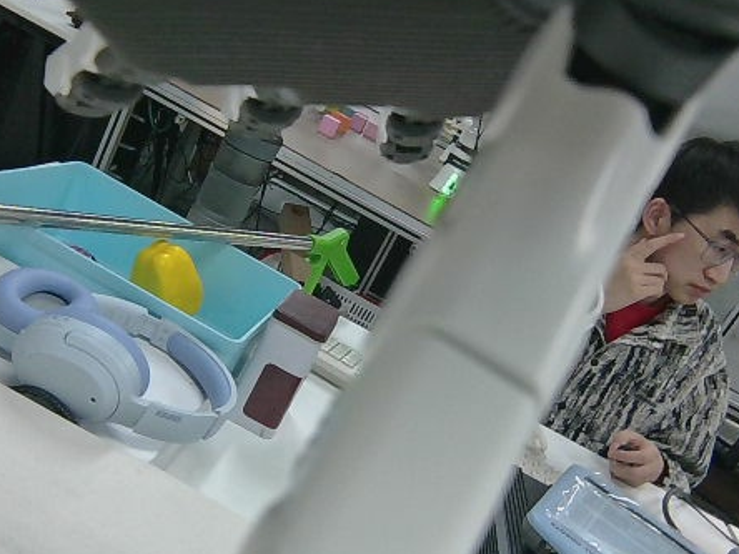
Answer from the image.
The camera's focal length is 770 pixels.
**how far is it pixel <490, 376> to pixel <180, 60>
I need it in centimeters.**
The distance is about 5.7 cm.

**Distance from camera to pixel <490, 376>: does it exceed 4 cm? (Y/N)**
Y

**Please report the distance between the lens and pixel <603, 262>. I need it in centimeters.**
I'd estimate 7.5 cm.

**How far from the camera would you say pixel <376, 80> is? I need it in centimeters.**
That's 10.0 cm.

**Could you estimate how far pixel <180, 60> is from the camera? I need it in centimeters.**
Depth: 9.8 cm.

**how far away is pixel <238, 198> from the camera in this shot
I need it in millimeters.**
1015 mm.

